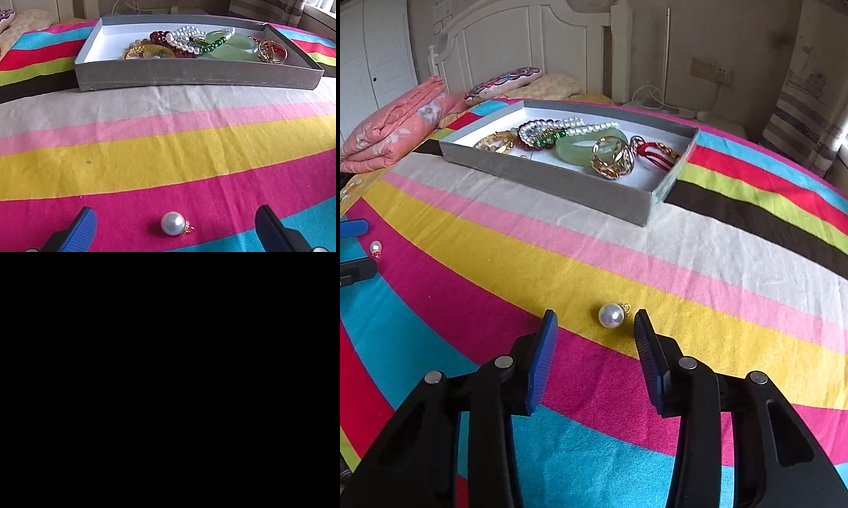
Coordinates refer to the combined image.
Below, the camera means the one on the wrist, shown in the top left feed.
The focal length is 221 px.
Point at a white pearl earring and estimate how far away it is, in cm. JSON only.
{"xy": [172, 224], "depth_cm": 11.7}
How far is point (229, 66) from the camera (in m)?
0.206
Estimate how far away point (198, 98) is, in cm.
20.7
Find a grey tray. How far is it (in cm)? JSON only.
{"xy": [198, 76], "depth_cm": 21.2}
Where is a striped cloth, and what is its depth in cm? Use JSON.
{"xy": [141, 143], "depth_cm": 16.6}
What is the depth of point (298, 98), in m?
0.224
